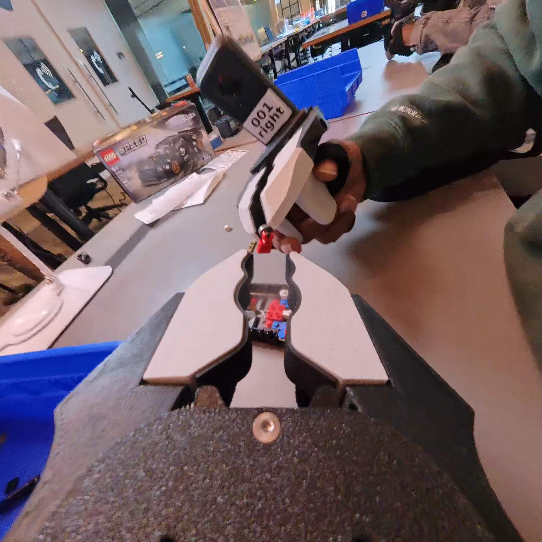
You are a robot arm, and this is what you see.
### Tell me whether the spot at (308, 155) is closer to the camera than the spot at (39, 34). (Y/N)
Y

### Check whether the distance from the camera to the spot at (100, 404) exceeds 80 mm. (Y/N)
N

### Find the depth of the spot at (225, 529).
37 mm

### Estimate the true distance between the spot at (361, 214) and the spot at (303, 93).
463 mm

